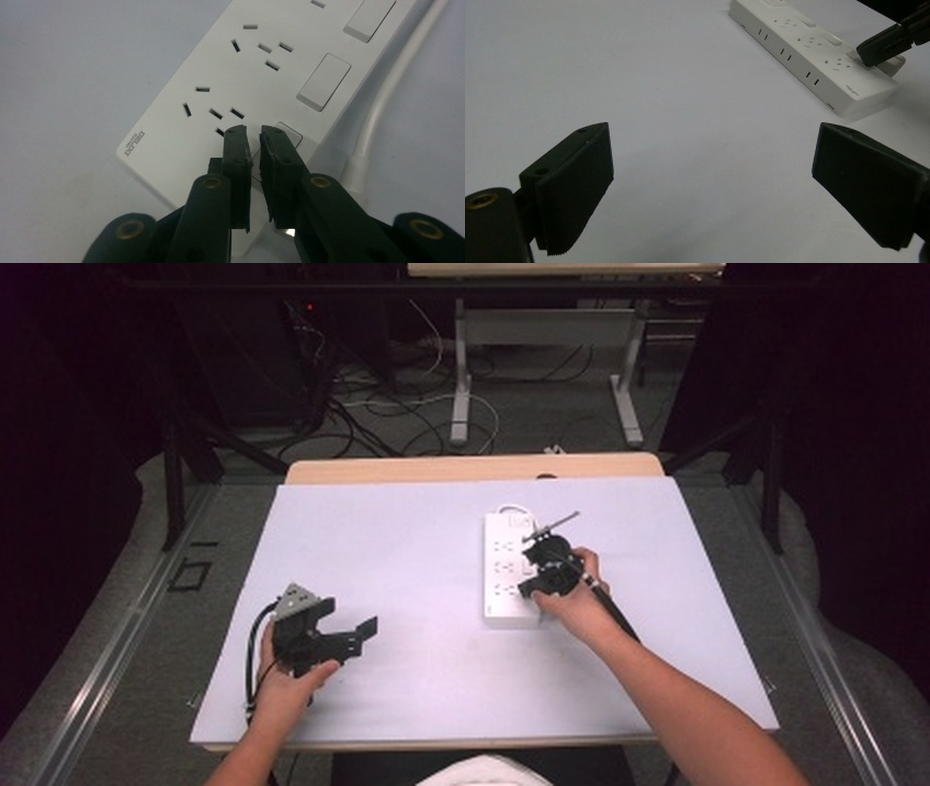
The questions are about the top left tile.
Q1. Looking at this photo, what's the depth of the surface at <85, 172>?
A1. 6.1 inches

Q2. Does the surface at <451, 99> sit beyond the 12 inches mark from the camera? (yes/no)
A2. no

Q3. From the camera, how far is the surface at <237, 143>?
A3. 3.3 inches

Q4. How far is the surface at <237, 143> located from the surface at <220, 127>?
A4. 1.5 inches

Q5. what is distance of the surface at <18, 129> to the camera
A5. 6.7 inches

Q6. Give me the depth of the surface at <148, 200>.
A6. 5.7 inches

